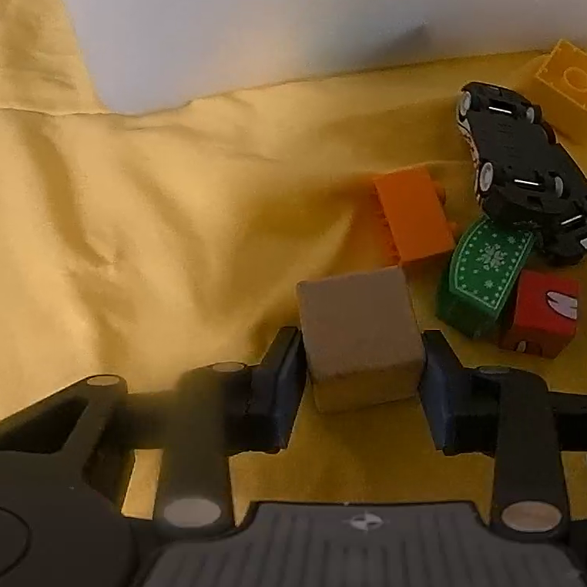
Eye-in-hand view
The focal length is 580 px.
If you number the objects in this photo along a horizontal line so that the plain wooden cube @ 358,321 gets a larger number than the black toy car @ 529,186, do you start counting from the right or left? right
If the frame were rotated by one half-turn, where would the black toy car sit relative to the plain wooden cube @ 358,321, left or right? left
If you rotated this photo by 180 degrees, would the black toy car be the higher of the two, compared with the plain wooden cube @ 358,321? no
